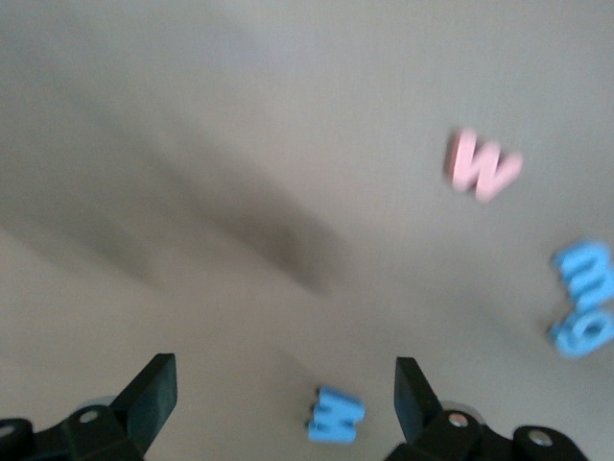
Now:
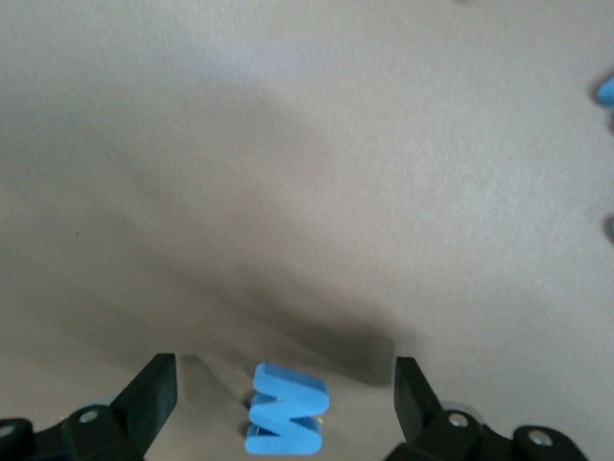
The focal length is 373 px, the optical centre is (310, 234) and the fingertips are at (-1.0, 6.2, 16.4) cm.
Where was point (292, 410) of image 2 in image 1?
[341, 417]
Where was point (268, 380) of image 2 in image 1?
[328, 400]
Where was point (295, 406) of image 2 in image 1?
[343, 415]
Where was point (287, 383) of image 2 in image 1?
[339, 401]
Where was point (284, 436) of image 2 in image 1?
[334, 432]
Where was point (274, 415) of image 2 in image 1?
[329, 419]
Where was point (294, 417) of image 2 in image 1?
[341, 421]
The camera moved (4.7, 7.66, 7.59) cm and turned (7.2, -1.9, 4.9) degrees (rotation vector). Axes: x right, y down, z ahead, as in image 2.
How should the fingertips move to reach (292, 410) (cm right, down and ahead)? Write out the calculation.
Same point in image 1: (341, 417)
Lens distortion: small
Corrected for the turn = (341, 417) rotated by (-7.2, 1.9, -4.9) degrees = (375, 476)
Shift in x = 375 - 292 = 83 px
Pixels from centre = 375 - 310 = 65 px
Depth = (focal length * move right - pixels from centre * move ahead) / shift = (373 * 4.7 - 65 * 7.59) / 83 = (1753.1 - 493.35) / 83 = 1259.75 / 83 = 15.2 cm
Right of the camera = (x - centre x) * depth / focal length = (292 - 310) * 15.2 / 373 = -0.7 cm
Down from the camera = (y - centre y) * depth / focal length = (410 - 234) * 15.2 / 373 = 7.2 cm
From the fingertips = (right, down, depth) - fingertips = (-0.7, 7.2, 15.2) - (-1.0, 6.2, 16.4) = (0.3, 1.0, -1.2) cm
Would closing now pinch that exact spot? yes
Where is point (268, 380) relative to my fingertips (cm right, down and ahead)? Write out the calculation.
Same point in image 1: (328, 400)
Lens distortion: small
Corrected for the turn = (328, 400) rotated by (-7.2, 1.9, -4.9) degrees = (359, 457)
Shift in x = 359 - 268 = 91 px
Pixels from centre = 359 - 310 = 49 px
Depth = (focal length * move right - pixels from centre * move ahead) / shift = (373 * 4.7 - 49 * 7.59) / 91 = (1753.1 - 371.91) / 91 = 1381.19 / 91 = 15.2 cm
Right of the camera = (x - centre x) * depth / focal length = (268 - 310) * 15.2 / 373 = -1.7 cm
Down from the camera = (y - centre y) * depth / focal length = (380 - 234) * 15.2 / 373 = 5.9 cm
From the fingertips = (right, down, depth) - fingertips = (-1.7, 5.9, 15.2) - (-1.0, 6.2, 16.4) = (-0.7, -0.3, -1.2) cm
Would closing now pinch that exact spot? yes
